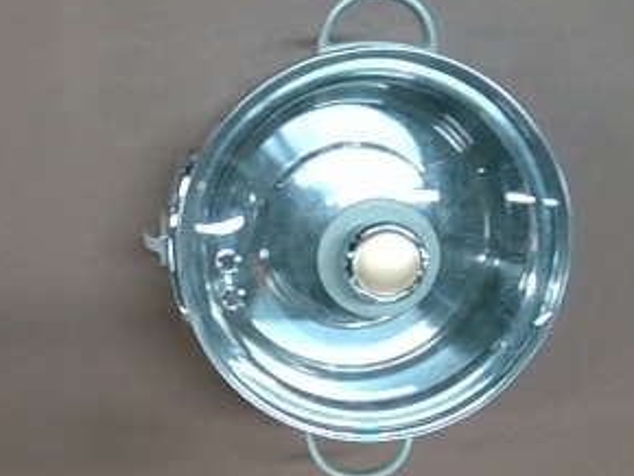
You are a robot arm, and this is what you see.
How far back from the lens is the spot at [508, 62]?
around 0.654 meters
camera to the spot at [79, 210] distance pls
around 0.635 meters
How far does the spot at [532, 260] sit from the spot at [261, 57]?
around 0.246 meters
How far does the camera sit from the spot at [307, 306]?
around 0.605 meters
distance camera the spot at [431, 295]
around 0.602 meters
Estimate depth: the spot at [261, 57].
around 0.637 meters
